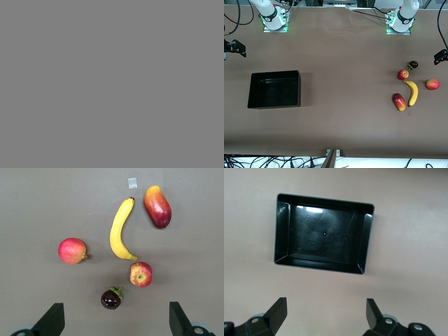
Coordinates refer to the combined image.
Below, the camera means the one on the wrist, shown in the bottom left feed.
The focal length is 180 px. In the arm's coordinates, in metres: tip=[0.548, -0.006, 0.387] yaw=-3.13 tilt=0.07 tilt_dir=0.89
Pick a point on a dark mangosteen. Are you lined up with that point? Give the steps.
Dark mangosteen: at (111, 298)
Spot straight below the gripper: (131, 240)
Error right in the image ≈ -0.060 m
Error up in the image ≈ -0.166 m
Image right, in the arm's axes = (cos(yaw), sin(yaw)) = (cos(-3.13), sin(-3.13)) = (-1.000, -0.012)
Image up, in the arm's axes = (-sin(yaw), cos(yaw)) = (0.012, -1.000)
Move = error right · image right + error up · image up = -0.060 · (-1.000, -0.012) + (-0.166) · (0.012, -1.000) = (0.058, 0.167) m
New position = tip + move = (0.548, -0.006) + (0.058, 0.167) = (0.606, 0.161) m
Length of the move = √(0.058² + 0.167²) = 0.177 m
Lined up (within 0.02 m)? 0.177 ≥ 0.02, so no
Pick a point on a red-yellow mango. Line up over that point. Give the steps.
Red-yellow mango: at (157, 206)
Spot straight below the gripper: (131, 240)
Error right in the image ≈ 0.074 m
Error up in the image ≈ 0.101 m
Image right, in the arm's axes = (cos(yaw), sin(yaw)) = (cos(-3.13), sin(-3.13)) = (-1.000, -0.012)
Image up, in the arm's axes = (-sin(yaw), cos(yaw)) = (0.012, -1.000)
Move = error right · image right + error up · image up = 0.074 · (-1.000, -0.012) + 0.101 · (0.012, -1.000) = (-0.073, -0.102) m
New position = tip + move = (0.548, -0.006) + (-0.073, -0.102) = (0.475, -0.108) m
Length of the move = √((-0.073)² + (-0.102)²) = 0.125 m
Already lined up (within 0.02 m)? 0.125 ≥ 0.02, so no
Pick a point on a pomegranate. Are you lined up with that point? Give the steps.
Pomegranate: at (72, 251)
Spot straight below the gripper: (131, 240)
Error right in the image ≈ -0.163 m
Error up in the image ≈ -0.016 m
Image right, in the arm's axes = (cos(yaw), sin(yaw)) = (cos(-3.13), sin(-3.13)) = (-1.000, -0.012)
Image up, in the arm's axes = (-sin(yaw), cos(yaw)) = (0.012, -1.000)
Move = error right · image right + error up · image up = -0.163 · (-1.000, -0.012) + (-0.016) · (0.012, -1.000) = (0.163, 0.018) m
New position = tip + move = (0.548, -0.006) + (0.163, 0.018) = (0.711, 0.012) m
Length of the move = √(0.163² + 0.018²) = 0.164 m
Lined up (within 0.02 m)? 0.164 ≥ 0.02, so no
